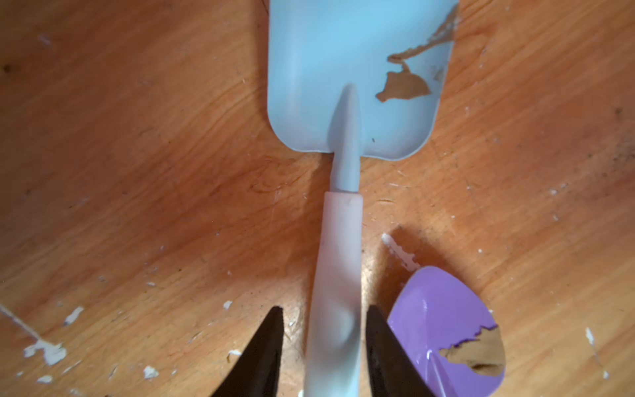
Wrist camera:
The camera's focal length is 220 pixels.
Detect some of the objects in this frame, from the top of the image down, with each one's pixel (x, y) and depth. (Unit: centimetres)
light blue spatula: [351, 79], 9.4 cm
purple plastic scoop: [434, 311], 10.7 cm

